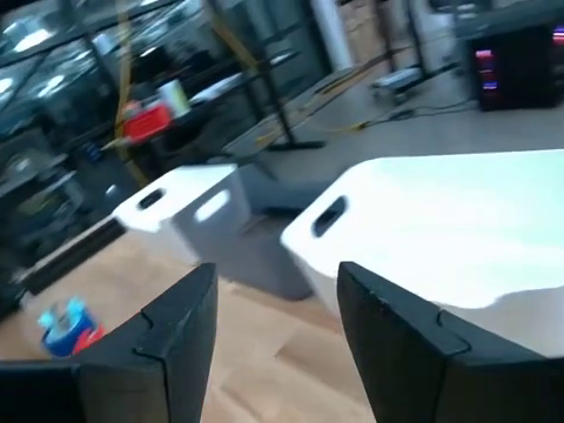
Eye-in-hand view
- jaw tips to the white bin @ (x=481, y=228) forward along the gripper's axis (cm): 20.1
- sideways alignment to the white bin @ (x=481, y=228) (cm; count right as positive): 18.7
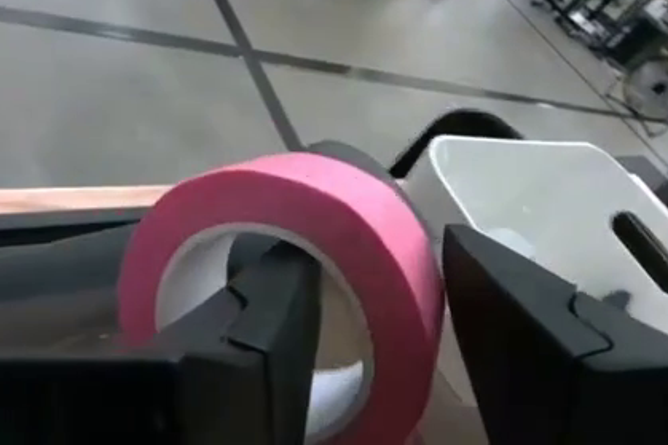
- sideways alignment to the tape roll @ (x=302, y=198) (cm; count right as positive): -1.5
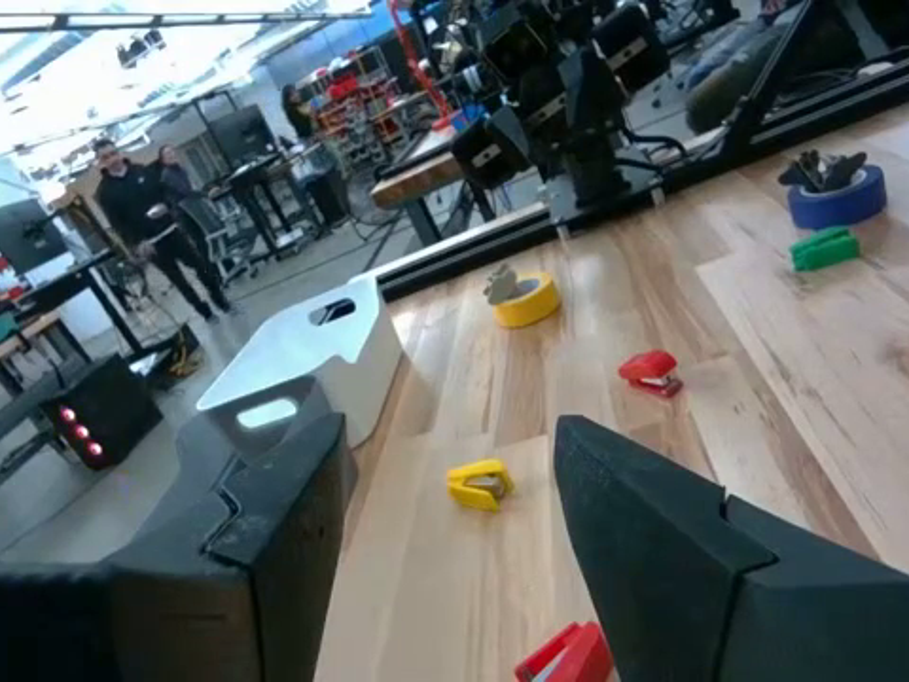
- sideways alignment to the small red stapler @ (x=648, y=370) (cm; count right as positive): 14.7
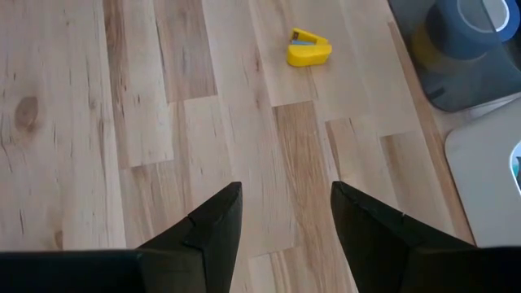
- sideways alignment to the blue tape roll @ (x=464, y=41) (cm; use signs: + is right): 14.8
